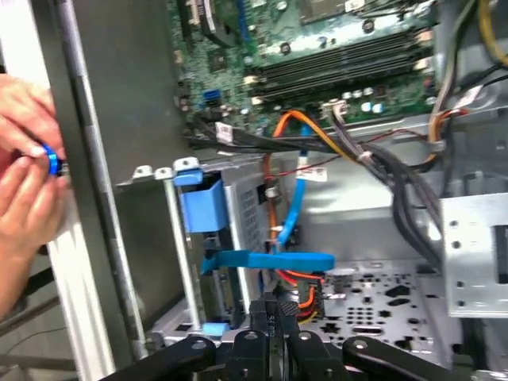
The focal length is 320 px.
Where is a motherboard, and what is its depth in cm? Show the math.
Position in the image: (255, 59)
Endpoints: (177, 67), (432, 67)
Apparent span = 432 - 177 = 255 px
True span ≈ 24.9 cm
Depth = focal length * true span / apparent span = 320 * 24.9 / 255 = 31.2 cm
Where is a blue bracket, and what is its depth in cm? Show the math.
Position in the image: (307, 262)
Endpoints: (202, 262), (334, 260)
Apparent span = sqrt((334 - 202)^2 + (262 - 260)^2) = 132 px
True span ≈ 8.3 cm
Depth = focal length * true span / apparent span = 320 * 8.3 / 132 = 20.1 cm
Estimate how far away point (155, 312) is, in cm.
26.0
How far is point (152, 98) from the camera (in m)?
0.294
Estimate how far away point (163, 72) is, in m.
0.317
